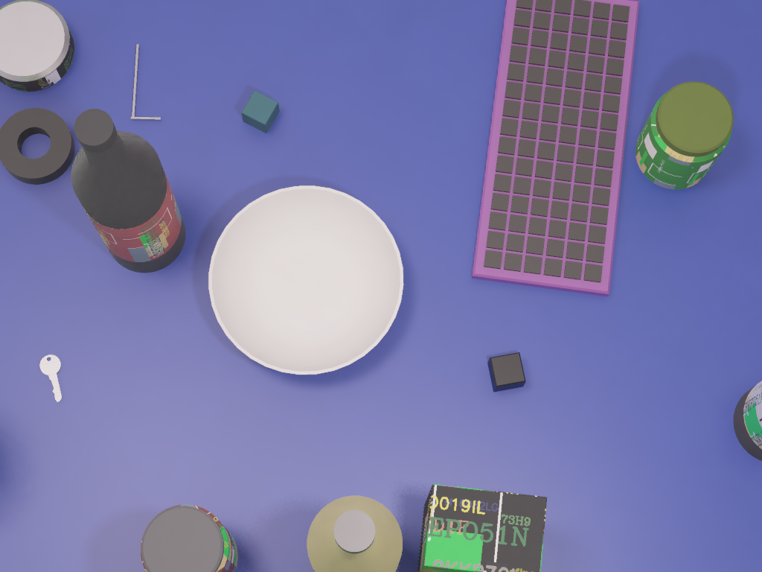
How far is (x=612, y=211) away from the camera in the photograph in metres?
1.476

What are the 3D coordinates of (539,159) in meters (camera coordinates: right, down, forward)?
(0.153, -0.121, 1.487)

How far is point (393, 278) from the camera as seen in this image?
143.2 cm

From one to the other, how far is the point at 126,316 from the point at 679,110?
21.51 inches

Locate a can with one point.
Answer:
[33,45]

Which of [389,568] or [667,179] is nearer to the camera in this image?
[389,568]

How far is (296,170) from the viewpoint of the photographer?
1.496 m

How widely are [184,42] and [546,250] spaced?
0.411 metres

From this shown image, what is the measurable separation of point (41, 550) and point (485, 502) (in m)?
0.426

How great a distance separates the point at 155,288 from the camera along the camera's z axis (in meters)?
1.466

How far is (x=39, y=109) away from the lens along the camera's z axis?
1487mm

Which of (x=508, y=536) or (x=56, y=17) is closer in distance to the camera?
(x=508, y=536)

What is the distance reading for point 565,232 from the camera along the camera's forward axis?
4.824 ft

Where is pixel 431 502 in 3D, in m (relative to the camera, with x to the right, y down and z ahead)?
(0.041, 0.175, 1.253)

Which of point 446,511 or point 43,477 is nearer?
point 446,511

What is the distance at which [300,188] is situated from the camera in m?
1.438

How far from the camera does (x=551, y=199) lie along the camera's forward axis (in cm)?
147.8

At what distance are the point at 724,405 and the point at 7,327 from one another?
0.676m
